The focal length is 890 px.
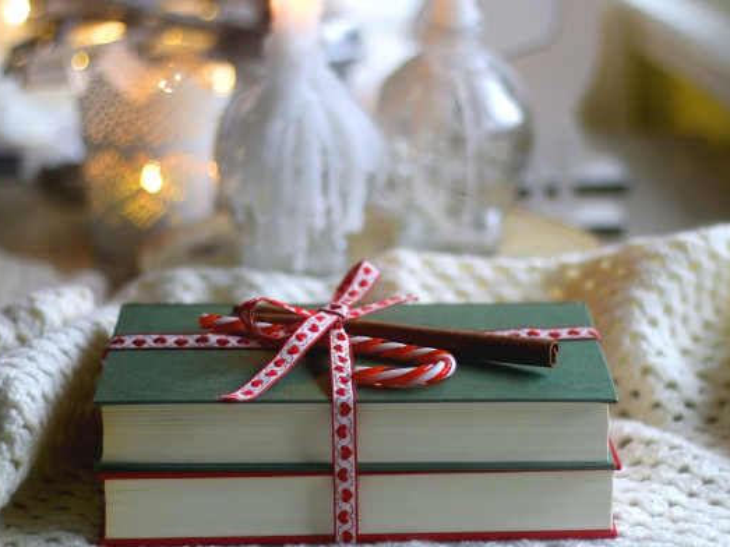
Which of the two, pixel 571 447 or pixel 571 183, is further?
pixel 571 183

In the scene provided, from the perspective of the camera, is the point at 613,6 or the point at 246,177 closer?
the point at 246,177

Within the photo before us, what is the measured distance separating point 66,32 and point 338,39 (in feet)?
1.12

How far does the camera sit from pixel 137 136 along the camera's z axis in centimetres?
112

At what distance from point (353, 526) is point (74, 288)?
0.34m

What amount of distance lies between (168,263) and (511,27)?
1250 mm

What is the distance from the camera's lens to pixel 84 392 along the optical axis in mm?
633

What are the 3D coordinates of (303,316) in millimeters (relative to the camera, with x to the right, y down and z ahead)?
(-41, 28, 591)

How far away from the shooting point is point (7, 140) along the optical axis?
60.1 inches

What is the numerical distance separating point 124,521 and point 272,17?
0.50 m

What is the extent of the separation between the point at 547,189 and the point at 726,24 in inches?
18.4

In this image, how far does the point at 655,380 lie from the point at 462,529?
0.22 m

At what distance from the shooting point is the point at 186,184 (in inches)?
47.1

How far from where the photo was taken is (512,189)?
996 mm

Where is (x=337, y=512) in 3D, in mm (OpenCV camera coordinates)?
(-17, 144, 535)

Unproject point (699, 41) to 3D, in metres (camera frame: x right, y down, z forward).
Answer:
(0.60, -0.42, 1.58)

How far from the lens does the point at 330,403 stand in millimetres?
513

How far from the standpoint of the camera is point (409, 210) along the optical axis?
3.25 feet

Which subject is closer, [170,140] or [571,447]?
[571,447]

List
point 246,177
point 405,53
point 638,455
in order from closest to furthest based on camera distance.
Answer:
point 638,455 → point 246,177 → point 405,53

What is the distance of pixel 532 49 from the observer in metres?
2.02

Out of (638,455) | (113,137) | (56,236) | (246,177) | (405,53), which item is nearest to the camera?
(638,455)

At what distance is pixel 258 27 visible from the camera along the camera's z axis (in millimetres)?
1189
